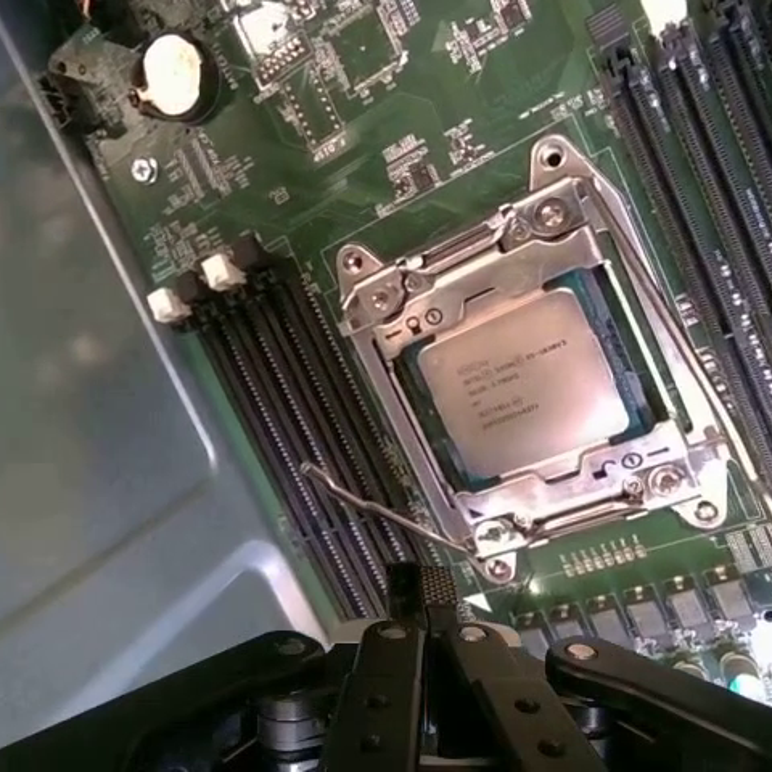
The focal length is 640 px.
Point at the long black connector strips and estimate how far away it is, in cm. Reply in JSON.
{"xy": [279, 394], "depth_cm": 18.3}
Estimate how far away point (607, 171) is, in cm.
14.4
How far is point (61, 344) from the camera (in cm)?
15.9
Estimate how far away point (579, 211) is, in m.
0.145
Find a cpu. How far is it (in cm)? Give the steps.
Position in the image: (518, 388)
Endpoints: (444, 423), (604, 352)
Size in pixels = √((604 - 444)² + (423 - 352)²) = 175 px
True size ≈ 4.3 cm
Distance from the camera = focal length · true size / size in pixels = 640 · 4.3 / 175 = 15.7 cm
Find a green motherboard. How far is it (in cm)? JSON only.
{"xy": [381, 98], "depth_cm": 15.7}
